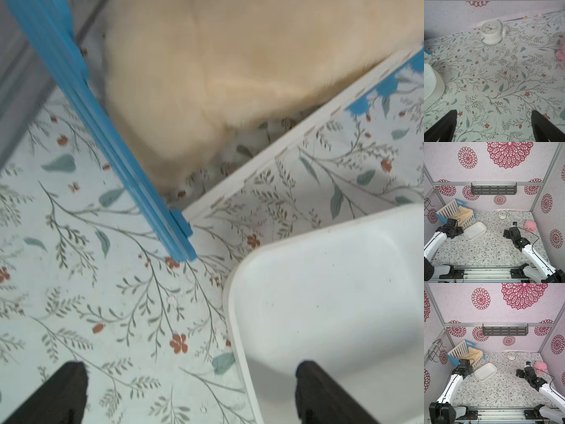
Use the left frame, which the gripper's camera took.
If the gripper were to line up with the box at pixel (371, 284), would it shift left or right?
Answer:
Right.
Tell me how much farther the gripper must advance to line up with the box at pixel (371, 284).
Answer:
About 0.178 meters.
